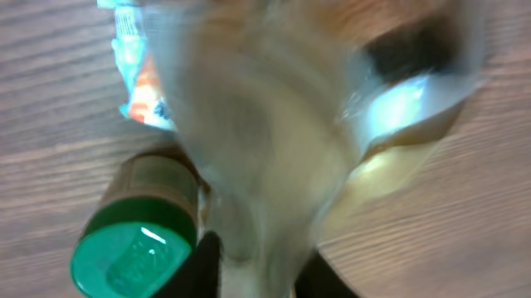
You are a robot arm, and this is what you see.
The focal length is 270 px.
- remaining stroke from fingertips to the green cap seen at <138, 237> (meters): 0.036
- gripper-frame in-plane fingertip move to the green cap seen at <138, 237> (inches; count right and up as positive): (-2.6, -1.2)
